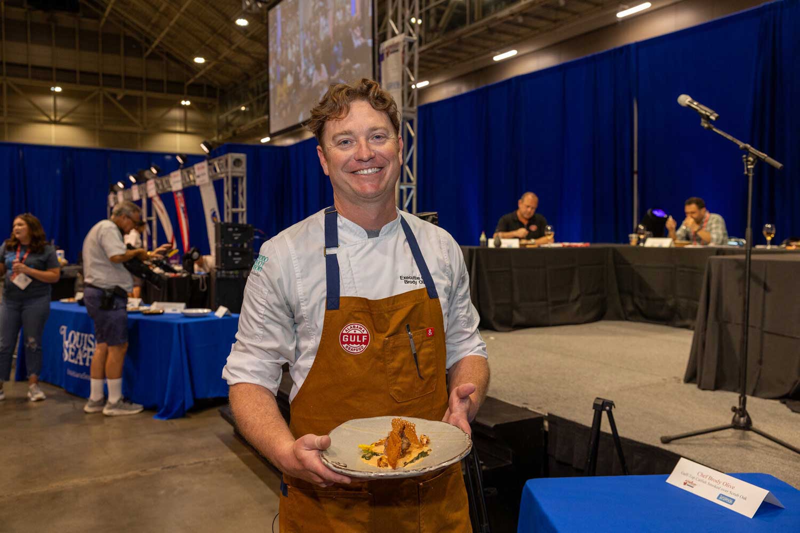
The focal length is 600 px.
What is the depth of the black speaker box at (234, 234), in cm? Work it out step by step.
Edge pixels: (215, 233), (253, 236)
Physical size across the view ≈ 35.8 cm
Size in the image = √((253 − 215)² + (236 − 233)²) = 38 px
Depth = focal length × physical size ÷ size in the image = 600 × 35.8 ÷ 38 = 565.3 cm
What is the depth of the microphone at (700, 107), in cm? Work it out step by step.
Edge pixels: (678, 96), (718, 118)
Physical size across the view ≈ 19.7 cm
Size in the image = √((718 − 678)² + (118 − 96)²) = 46 px
Depth = focal length × physical size ÷ size in the image = 600 × 19.7 ÷ 46 = 257.0 cm
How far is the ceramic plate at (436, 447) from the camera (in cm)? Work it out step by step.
Edge pixels: (320, 454), (471, 445)
Physical size across the view ≈ 24.9 cm
Size in the image = √((471 − 320)² + (454 − 445)²) = 151 px
Depth = focal length × physical size ÷ size in the image = 600 × 24.9 ÷ 151 = 98.9 cm
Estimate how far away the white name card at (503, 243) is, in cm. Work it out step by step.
Edge pixels: (487, 243), (519, 243)
Physical size across the view ≈ 29.2 cm
Size in the image = 519 − 487 = 32 px
Depth = focal length × physical size ÷ size in the image = 600 × 29.2 ÷ 32 = 547.5 cm
